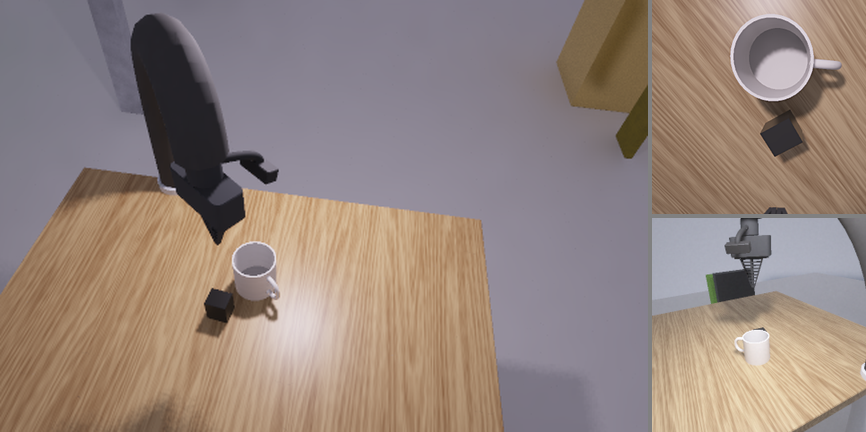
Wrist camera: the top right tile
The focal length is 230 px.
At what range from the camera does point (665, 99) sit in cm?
37.1

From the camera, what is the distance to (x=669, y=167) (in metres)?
0.394

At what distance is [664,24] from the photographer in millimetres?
349

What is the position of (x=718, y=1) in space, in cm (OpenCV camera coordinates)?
(-5.1, -13.8, 33.1)

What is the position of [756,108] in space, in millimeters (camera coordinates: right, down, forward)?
(-3, 3, 350)

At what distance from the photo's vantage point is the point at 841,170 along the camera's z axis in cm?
34.8

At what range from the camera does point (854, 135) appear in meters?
0.333

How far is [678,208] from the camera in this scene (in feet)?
1.339

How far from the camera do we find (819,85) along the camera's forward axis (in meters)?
0.328

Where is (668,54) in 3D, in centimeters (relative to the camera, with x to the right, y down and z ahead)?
(-12.3, -7.2, 35.6)

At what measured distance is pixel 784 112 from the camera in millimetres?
342

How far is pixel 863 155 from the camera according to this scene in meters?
0.337
